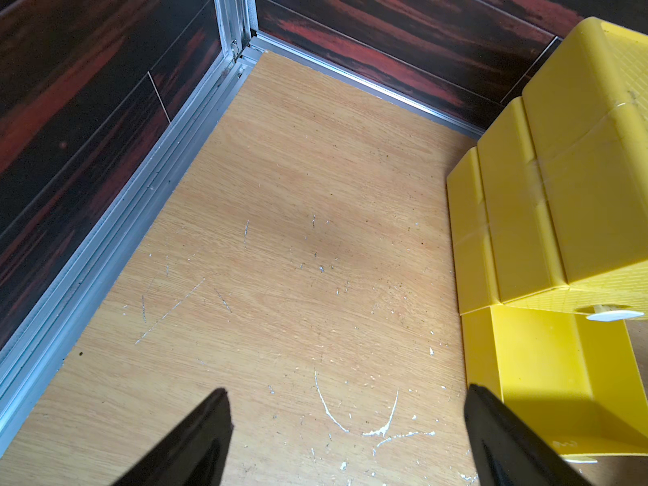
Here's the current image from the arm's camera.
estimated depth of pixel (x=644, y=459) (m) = 0.309
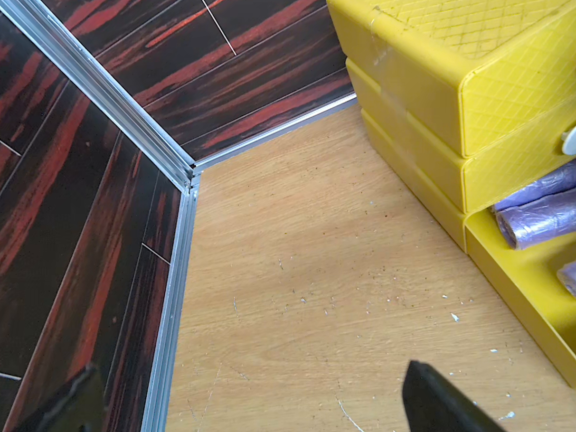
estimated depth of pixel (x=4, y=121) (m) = 0.357
